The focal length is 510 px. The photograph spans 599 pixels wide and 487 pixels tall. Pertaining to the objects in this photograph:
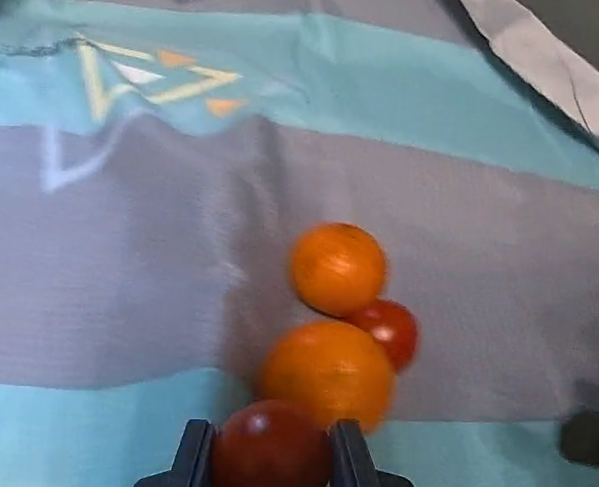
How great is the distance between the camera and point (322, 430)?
0.368 ft

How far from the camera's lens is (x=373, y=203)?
0.28 metres

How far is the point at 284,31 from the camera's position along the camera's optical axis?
454 mm

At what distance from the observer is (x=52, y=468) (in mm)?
142

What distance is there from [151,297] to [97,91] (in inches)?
7.06

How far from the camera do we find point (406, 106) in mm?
400

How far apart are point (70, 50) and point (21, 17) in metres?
0.12

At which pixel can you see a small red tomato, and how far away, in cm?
[390,333], 19.8 cm

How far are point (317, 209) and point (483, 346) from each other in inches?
4.23

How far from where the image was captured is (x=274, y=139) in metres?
0.27

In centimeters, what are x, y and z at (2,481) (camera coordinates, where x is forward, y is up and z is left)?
(13.4, -7.6, 9.8)

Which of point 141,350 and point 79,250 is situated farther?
point 79,250

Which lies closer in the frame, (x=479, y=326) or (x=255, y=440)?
(x=255, y=440)

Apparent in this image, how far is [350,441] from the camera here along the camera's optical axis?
10.5 cm

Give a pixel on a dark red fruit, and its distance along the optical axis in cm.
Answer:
[272,464], 10.0 cm

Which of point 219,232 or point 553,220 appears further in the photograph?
point 553,220

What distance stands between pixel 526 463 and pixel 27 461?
0.647 ft

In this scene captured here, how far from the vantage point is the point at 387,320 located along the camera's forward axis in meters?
0.20

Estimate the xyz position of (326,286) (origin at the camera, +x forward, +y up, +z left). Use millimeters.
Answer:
(209, -18, -11)
